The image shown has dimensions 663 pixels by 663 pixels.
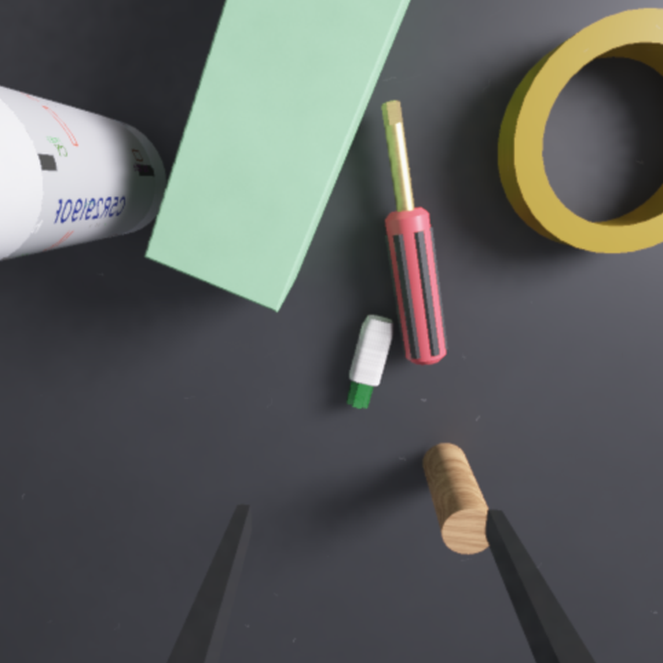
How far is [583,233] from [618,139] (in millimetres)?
54

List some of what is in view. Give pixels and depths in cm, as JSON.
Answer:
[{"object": "cylinder", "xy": [455, 498], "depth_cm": 23.5}, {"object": "bottle", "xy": [40, 175], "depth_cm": 14.4}, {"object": "block", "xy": [281, 106], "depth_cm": 16.6}, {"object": "plug", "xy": [369, 359], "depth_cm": 25.6}, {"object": "screwdriver", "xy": [411, 256], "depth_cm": 23.0}]

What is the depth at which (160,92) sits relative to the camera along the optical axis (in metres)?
0.23

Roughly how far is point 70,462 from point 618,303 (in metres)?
0.33

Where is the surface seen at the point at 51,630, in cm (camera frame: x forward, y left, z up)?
(33.2, 19.1, -20.4)

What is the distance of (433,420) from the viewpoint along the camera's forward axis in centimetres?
27.9

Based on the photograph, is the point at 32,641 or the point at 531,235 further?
the point at 32,641

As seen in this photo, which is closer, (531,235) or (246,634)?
(531,235)

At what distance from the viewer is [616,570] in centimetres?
30.5

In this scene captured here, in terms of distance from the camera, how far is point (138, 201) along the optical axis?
216 mm

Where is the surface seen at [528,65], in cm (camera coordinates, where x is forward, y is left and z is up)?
(22.4, -9.3, 12.5)

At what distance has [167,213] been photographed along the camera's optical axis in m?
0.18

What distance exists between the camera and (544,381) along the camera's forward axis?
0.885ft

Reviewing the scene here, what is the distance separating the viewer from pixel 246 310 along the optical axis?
26.3cm

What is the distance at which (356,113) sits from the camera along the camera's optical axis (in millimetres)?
166

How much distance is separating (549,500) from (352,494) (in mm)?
119
